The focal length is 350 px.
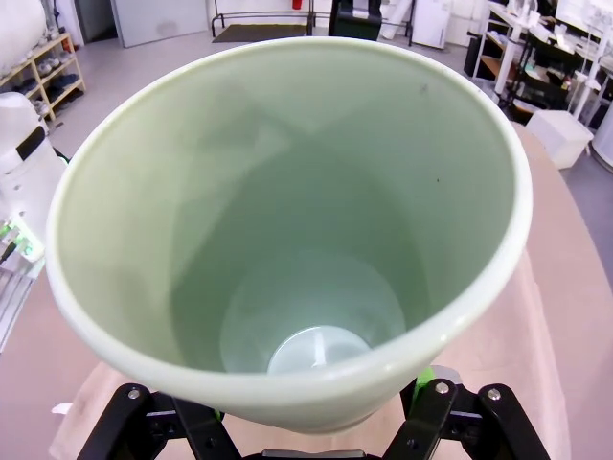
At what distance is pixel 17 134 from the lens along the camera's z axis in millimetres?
336

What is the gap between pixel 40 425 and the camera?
0.611ft

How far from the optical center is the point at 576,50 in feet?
5.31

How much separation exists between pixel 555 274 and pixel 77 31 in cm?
528.2

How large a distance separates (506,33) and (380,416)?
3.08 metres

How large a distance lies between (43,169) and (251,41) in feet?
10.33

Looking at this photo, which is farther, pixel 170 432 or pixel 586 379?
pixel 586 379

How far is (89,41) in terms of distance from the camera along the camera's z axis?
11.975 ft

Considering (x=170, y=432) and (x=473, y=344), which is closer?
(x=170, y=432)

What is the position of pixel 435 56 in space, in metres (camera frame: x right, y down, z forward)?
(1.239, -1.787, 2.886)

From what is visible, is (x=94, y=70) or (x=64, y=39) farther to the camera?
(x=94, y=70)

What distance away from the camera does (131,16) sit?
116.43 inches

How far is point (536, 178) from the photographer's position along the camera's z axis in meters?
0.37

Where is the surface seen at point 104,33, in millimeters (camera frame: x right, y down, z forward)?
(-2884, -2945, 3702)

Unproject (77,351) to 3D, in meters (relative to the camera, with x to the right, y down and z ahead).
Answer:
(-0.190, 0.092, 0.232)

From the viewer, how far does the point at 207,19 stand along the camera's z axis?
3178mm

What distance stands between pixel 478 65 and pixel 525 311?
3034 millimetres

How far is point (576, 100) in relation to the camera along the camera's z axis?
1.86 metres

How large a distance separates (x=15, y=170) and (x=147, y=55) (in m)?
3.38

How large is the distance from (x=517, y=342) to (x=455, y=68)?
3229mm

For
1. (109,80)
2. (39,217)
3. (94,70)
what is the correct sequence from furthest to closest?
(94,70)
(109,80)
(39,217)

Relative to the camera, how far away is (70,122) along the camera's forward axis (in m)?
2.18

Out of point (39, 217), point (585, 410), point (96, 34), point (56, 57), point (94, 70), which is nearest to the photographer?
point (585, 410)
